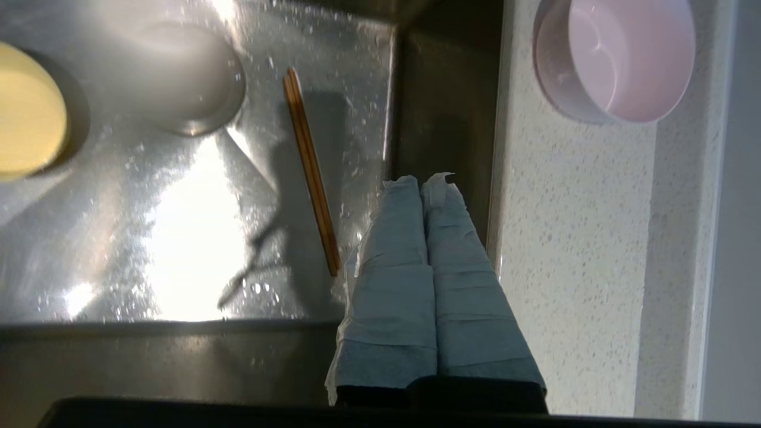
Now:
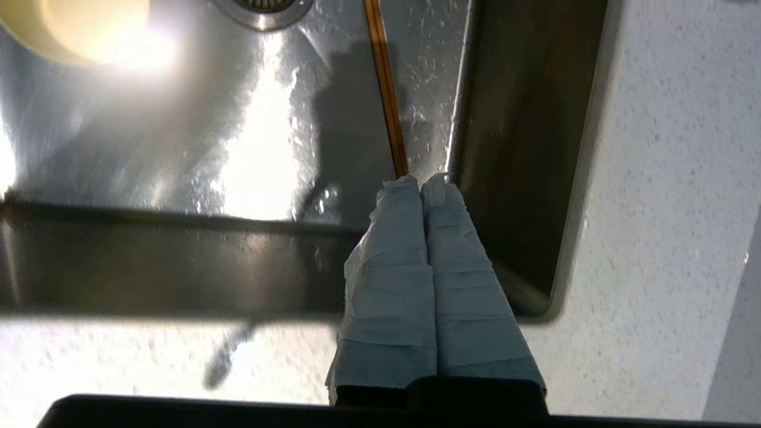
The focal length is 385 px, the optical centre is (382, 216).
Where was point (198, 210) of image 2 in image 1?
[118, 318]
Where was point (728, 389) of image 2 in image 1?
out of view
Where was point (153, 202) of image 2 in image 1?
[65, 314]
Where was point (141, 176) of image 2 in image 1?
[52, 286]
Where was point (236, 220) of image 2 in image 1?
[162, 325]
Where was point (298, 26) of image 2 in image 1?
[225, 129]
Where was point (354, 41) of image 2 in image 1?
[279, 140]
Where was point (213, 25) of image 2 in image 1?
[137, 132]
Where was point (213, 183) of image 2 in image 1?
[135, 287]
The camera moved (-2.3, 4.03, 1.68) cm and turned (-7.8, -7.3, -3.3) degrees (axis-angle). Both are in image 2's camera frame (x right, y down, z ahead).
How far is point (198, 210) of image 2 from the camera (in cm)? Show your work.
In image 1: (118, 318)
Lens distortion: small
With the camera's turn undone = (118, 318) rotated by (7.8, 7.3, 3.3) degrees = (186, 246)
Parallax in y = 246 - 210 = 36 px
Pixels from centre = 246 - 216 = 30 px
Depth = (focal length * move down - pixels from centre * move ahead) / parallax = (385 * 4.03 - 30 * 1.68) / 36 = (1551.55 - 50.4) / 36 = 1501.15 / 36 = 41.7 cm
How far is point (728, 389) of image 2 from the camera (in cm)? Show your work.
In image 1: out of view, so can't triangulate
Depth by eye ~ 31.6 cm
